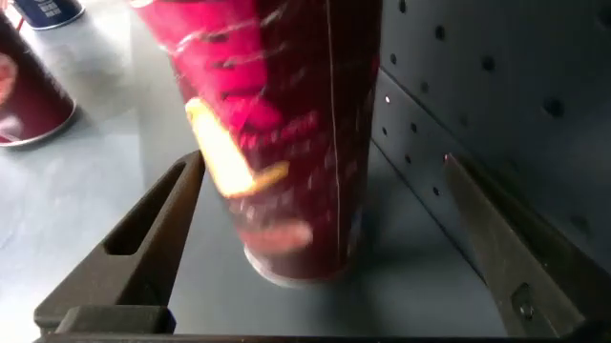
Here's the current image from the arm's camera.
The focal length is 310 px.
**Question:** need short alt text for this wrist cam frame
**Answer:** Red can between gripper fingers on a metal shelf

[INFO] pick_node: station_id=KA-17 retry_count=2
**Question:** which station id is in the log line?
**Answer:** KA-17

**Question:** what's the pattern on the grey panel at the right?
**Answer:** Small round holes

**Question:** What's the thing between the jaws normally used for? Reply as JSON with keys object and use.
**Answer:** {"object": "can", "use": "holding packaged food or drink"}

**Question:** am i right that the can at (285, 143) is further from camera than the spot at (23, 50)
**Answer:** Nope

